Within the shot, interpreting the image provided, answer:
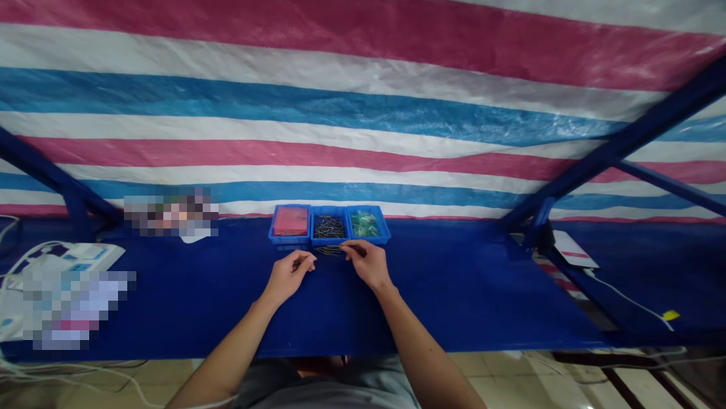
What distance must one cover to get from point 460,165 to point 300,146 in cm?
38.4

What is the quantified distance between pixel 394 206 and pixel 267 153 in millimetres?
386

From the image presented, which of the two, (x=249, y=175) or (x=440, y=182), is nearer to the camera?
(x=249, y=175)

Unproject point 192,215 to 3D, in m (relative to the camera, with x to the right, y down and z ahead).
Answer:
(-0.421, 0.035, 0.451)

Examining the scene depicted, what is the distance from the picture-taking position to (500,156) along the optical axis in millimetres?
521

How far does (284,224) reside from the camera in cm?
49.0

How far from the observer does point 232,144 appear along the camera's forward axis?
0.413 metres

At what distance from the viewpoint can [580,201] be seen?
2.242 ft

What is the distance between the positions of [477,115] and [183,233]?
69.9 centimetres

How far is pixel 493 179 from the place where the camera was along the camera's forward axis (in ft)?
1.892

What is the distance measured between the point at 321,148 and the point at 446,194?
1.247ft

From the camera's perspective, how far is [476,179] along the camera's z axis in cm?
58.1

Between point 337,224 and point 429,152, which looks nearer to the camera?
point 429,152

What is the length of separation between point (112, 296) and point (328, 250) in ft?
1.515

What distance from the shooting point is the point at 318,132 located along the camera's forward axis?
0.421m

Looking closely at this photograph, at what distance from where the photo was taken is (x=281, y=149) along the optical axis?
0.447 metres

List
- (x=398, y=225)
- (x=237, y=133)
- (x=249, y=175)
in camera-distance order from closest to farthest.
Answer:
(x=237, y=133) → (x=249, y=175) → (x=398, y=225)

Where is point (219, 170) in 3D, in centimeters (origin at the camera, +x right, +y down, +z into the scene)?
(-33.4, -10.4, 44.1)

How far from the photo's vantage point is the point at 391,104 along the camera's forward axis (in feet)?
1.284

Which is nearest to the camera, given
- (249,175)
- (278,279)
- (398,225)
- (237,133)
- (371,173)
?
(278,279)

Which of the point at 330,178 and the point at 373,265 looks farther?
the point at 330,178

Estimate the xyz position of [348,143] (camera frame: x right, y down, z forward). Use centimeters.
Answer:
(-3.3, -16.9, 44.3)

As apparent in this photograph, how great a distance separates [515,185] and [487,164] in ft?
0.379
